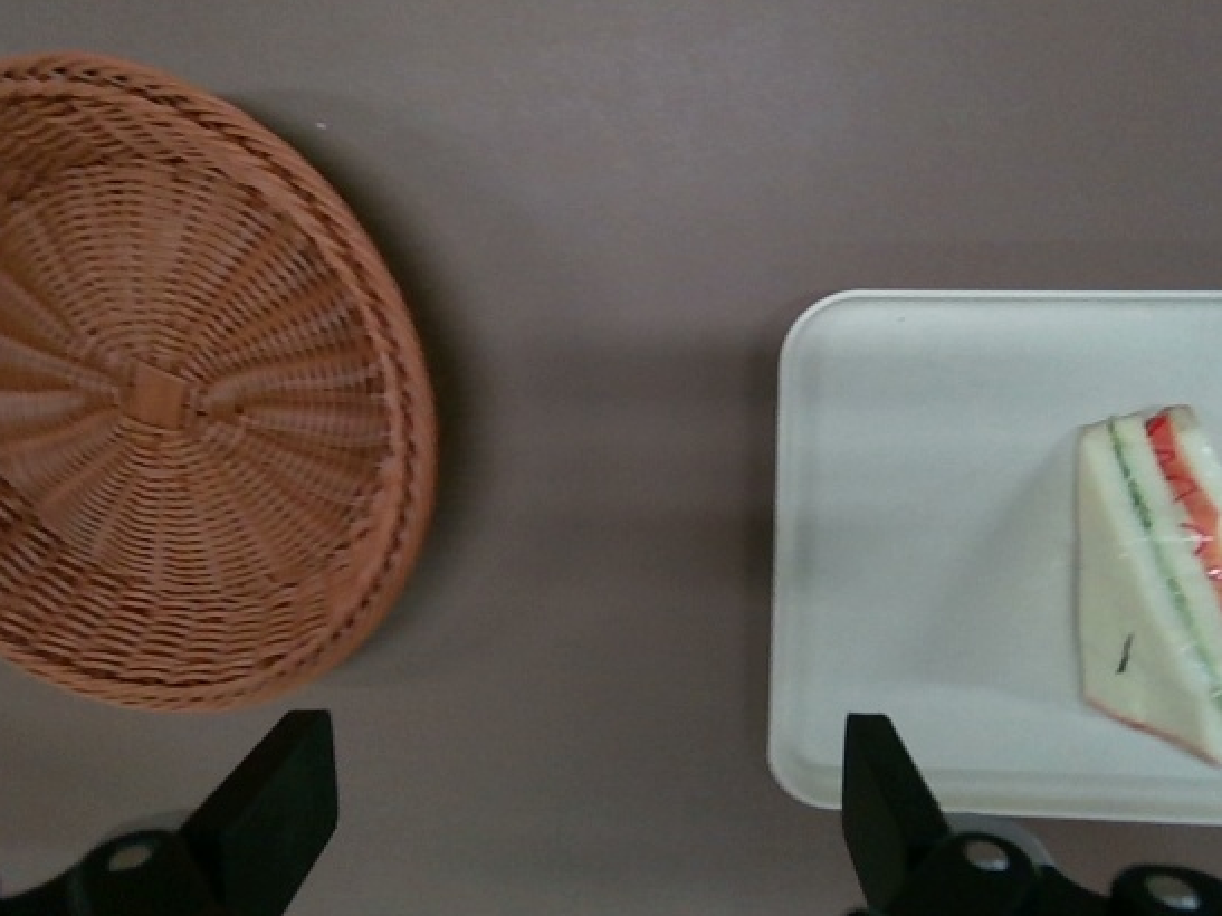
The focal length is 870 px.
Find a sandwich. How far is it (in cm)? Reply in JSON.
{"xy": [1191, 586], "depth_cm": 34.3}
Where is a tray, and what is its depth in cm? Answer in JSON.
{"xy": [923, 568], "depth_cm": 41.6}
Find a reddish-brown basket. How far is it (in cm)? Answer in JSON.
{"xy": [141, 389], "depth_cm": 41.4}
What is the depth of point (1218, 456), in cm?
38.9
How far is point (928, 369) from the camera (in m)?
0.390
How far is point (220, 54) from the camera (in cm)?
38.1
